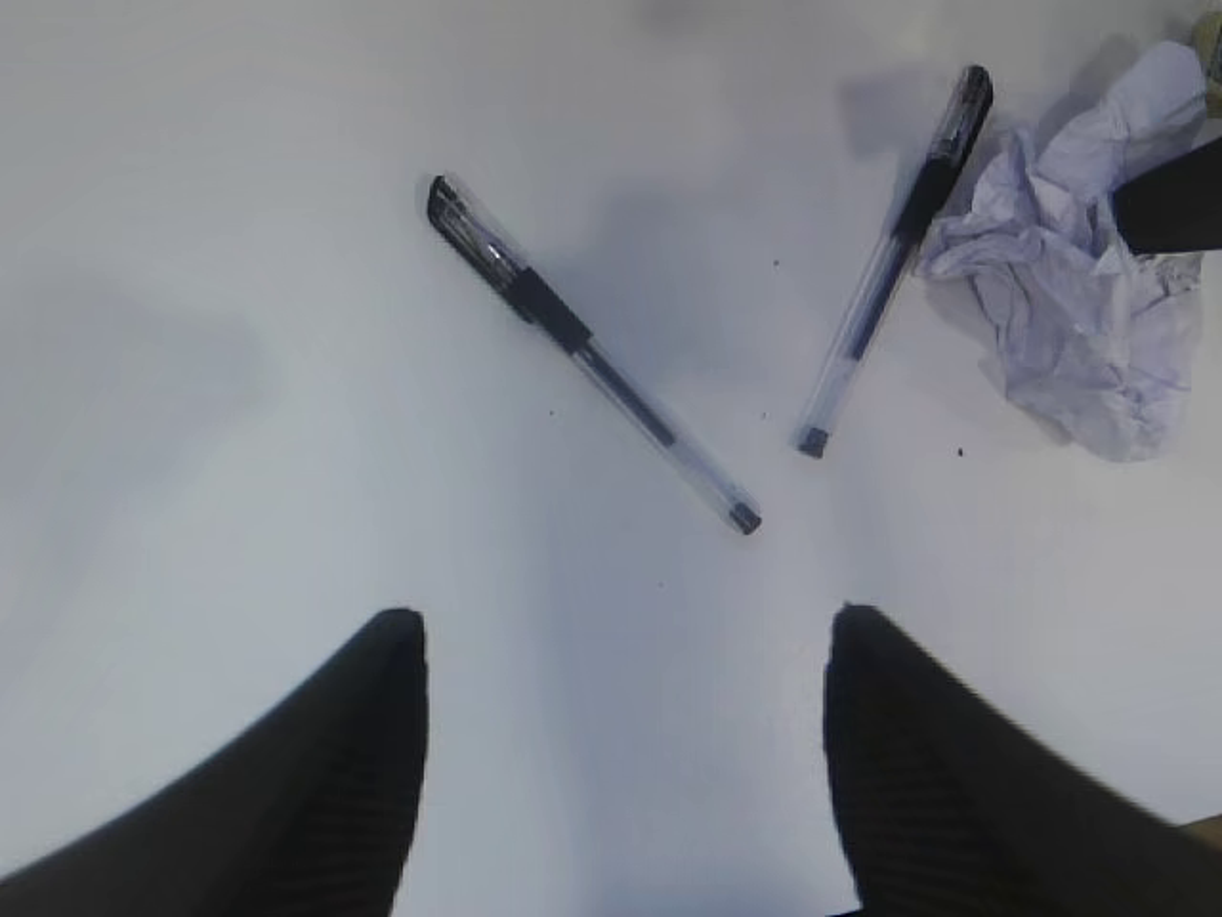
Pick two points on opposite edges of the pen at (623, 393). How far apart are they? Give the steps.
Actual size ≈ 15.2 cm
Edge pixels: (431, 188), (754, 532)
Apparent size = √((754 - 431)² + (532 - 188)²) = 472 px
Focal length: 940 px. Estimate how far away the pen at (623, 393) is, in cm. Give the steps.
Distance from the camera = focal length · actual size / apparent size = 940 · 15.2 / 472 = 30.3 cm
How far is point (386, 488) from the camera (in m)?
0.294
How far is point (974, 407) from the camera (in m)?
0.334
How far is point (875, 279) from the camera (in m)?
0.328
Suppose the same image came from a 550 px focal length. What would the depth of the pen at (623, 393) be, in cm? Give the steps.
Distance from the camera = focal length · actual size / apparent size = 550 · 15.2 / 472 = 17.7 cm
